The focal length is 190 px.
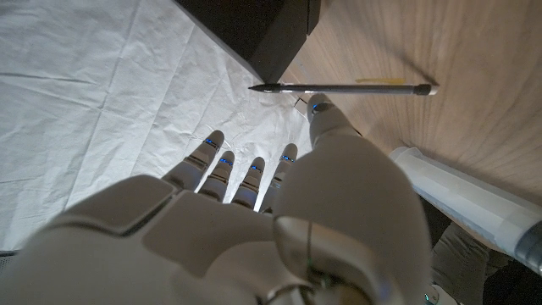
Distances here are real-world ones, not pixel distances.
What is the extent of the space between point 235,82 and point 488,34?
0.58 meters

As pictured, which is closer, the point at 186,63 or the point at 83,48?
the point at 83,48

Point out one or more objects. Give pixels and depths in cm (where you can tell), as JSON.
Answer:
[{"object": "syringe", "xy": [474, 203], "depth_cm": 20.5}, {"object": "pen", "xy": [340, 86]}]

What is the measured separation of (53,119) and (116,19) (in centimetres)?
24.7

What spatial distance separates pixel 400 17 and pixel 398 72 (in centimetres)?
5.9

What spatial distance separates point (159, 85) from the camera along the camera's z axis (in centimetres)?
49.0

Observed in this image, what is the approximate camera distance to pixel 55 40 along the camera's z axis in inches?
13.71

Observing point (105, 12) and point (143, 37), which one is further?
point (143, 37)

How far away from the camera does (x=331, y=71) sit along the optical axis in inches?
10.89

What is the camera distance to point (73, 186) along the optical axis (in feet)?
1.68

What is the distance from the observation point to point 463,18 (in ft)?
0.29

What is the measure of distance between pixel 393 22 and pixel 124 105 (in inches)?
22.08

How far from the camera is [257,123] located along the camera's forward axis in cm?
74.5

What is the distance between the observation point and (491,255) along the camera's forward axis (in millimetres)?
782

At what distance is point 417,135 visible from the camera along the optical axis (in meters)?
0.24

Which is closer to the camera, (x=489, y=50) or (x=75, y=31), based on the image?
(x=489, y=50)

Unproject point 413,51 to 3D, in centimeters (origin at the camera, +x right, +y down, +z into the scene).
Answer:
(10.1, -6.7, 12.9)

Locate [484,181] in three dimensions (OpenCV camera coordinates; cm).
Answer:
(24.7, 2.6, 21.3)
